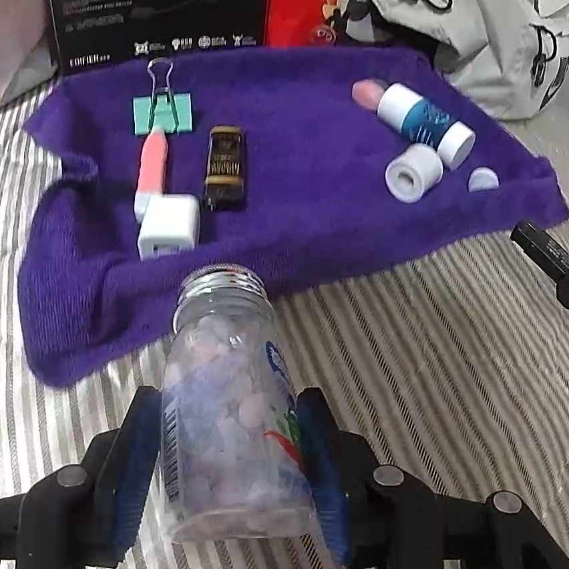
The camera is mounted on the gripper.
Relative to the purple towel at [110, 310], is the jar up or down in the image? down
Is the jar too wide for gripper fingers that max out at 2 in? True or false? false
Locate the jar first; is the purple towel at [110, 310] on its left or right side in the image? left
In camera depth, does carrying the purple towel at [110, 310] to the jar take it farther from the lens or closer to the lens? closer
